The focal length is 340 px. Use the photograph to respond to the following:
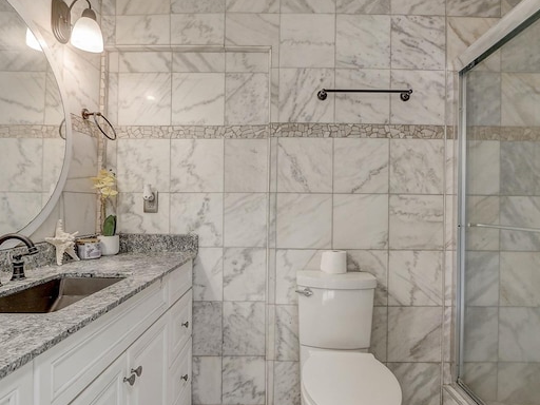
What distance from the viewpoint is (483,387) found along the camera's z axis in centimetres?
165

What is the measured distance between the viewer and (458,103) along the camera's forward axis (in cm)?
188

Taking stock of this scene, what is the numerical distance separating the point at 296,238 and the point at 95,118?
1323 mm

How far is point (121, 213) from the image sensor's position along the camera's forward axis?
2014 millimetres

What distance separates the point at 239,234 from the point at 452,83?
1.51 metres

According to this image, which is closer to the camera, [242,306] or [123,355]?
[123,355]

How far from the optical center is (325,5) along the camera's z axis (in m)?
1.90

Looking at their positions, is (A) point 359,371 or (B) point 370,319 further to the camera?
(B) point 370,319

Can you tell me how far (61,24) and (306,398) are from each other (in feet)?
6.56

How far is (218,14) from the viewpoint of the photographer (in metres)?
1.94

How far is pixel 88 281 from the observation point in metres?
1.37

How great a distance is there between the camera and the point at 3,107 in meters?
1.30

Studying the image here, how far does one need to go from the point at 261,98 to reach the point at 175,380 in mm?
1548

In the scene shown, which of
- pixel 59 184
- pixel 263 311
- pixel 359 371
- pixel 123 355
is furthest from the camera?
pixel 263 311

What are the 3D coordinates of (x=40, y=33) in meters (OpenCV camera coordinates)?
(-1.02, -0.75, 1.52)

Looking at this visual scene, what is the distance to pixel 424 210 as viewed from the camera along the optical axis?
1899 mm

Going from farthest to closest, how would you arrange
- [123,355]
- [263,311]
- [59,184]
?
1. [263,311]
2. [59,184]
3. [123,355]

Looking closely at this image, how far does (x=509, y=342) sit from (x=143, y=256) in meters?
1.84

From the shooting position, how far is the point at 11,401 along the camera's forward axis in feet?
2.09

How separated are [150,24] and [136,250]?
1.31 m

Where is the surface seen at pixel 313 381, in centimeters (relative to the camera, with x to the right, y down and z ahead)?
(17, 71, 132)

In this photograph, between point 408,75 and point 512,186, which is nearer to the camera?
point 512,186

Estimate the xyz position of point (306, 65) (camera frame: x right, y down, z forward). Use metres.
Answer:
(0.21, -0.78, 1.91)
